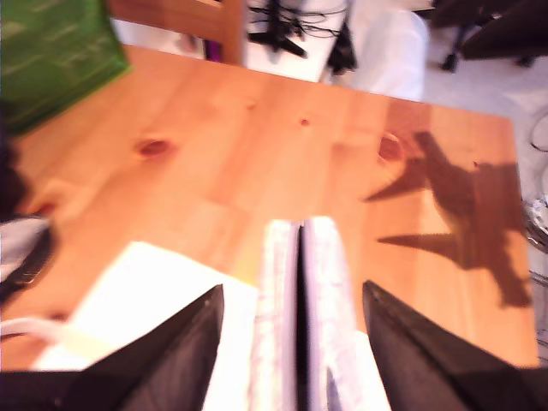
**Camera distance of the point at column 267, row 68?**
It's 104.9 cm away.

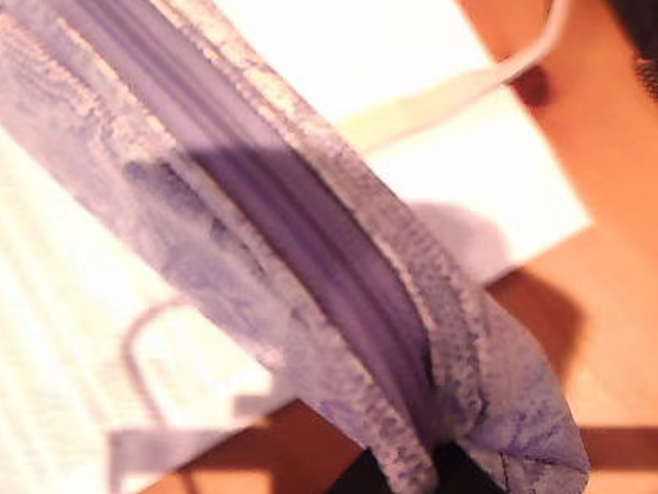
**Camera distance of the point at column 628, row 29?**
It's 26.6 cm away.

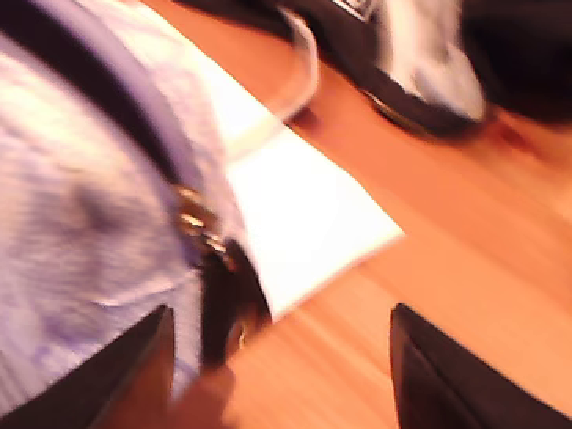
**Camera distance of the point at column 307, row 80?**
It's 37.4 cm away.

